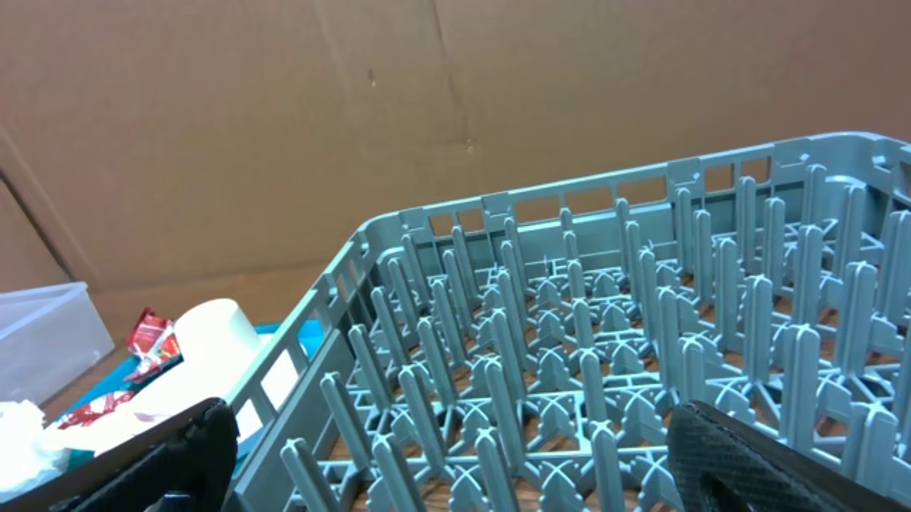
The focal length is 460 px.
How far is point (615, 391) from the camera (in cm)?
31.3
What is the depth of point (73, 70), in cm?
67.5
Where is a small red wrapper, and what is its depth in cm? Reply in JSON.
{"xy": [153, 346], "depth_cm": 53.4}
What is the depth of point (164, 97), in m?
0.66
